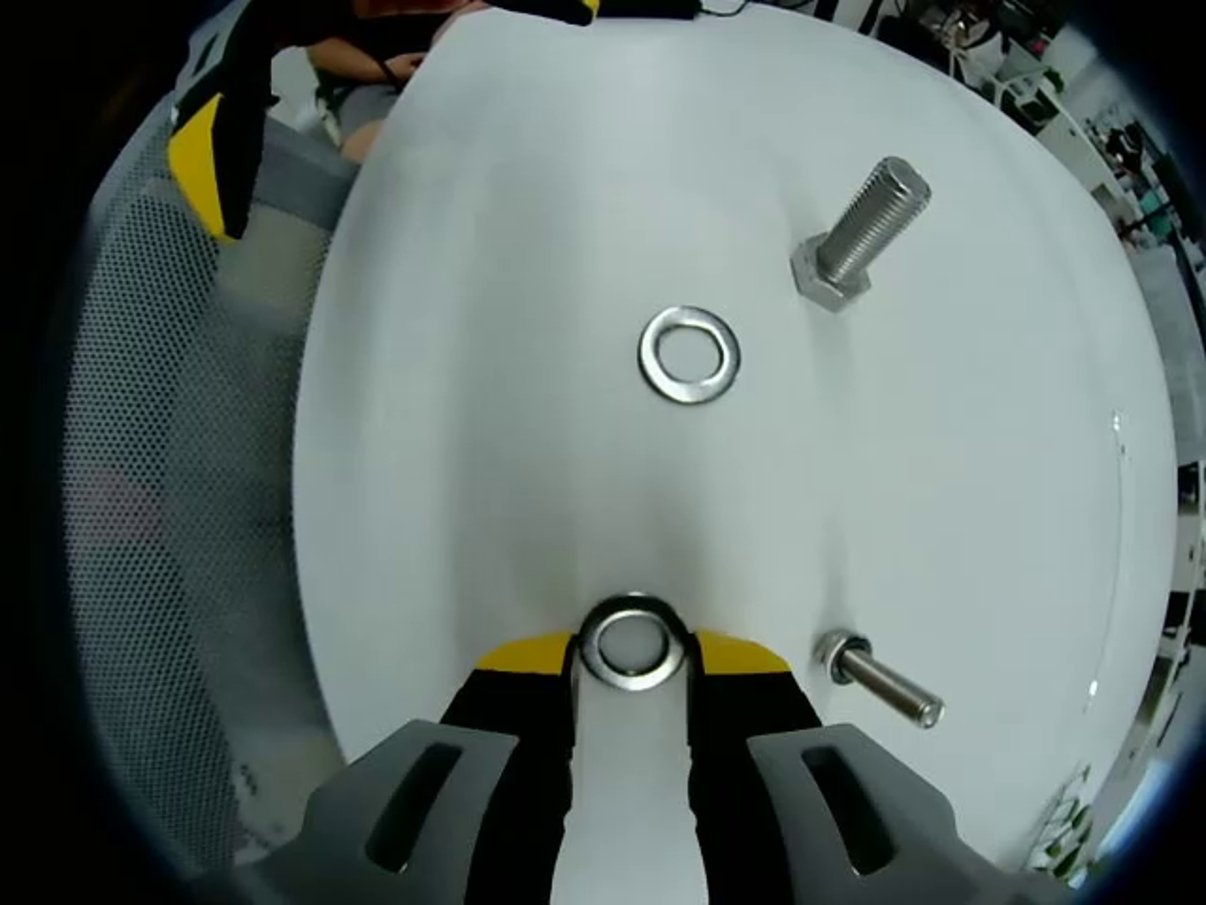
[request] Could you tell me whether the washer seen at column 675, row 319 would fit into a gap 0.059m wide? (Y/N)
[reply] Y.
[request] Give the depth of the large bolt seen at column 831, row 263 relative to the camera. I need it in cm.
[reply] 11.7cm.
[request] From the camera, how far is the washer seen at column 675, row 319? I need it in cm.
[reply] 13.4cm.
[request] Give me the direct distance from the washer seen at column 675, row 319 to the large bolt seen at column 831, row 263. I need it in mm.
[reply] 63mm.
